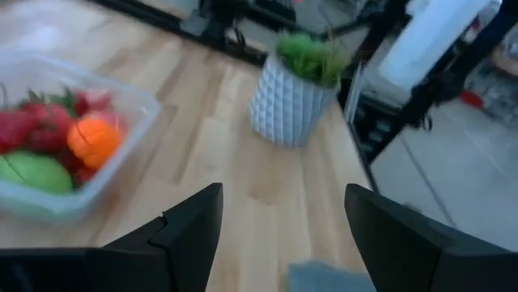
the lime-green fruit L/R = left
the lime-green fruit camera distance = 20.8 centimeters
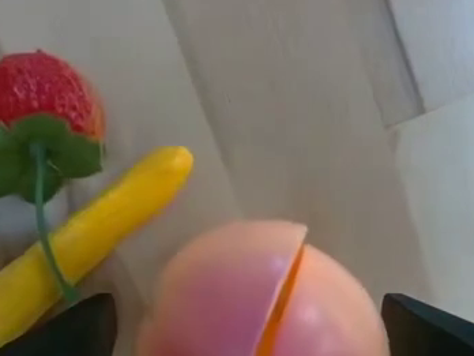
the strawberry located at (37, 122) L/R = left
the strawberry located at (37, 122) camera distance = 8.4 centimeters
